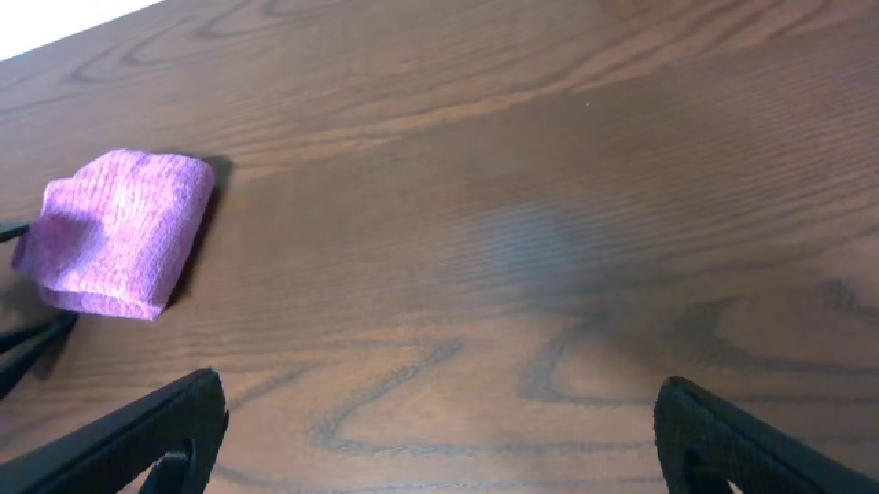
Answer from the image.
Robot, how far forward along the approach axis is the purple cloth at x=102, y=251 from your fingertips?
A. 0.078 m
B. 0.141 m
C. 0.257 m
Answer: C. 0.257 m
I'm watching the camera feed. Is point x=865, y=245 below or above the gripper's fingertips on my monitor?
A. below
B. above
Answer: B. above
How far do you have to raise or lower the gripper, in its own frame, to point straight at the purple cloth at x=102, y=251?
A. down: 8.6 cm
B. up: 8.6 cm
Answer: A. down: 8.6 cm
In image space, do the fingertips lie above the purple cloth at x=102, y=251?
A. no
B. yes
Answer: A. no
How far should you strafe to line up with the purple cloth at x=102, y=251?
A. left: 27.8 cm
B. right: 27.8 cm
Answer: A. left: 27.8 cm
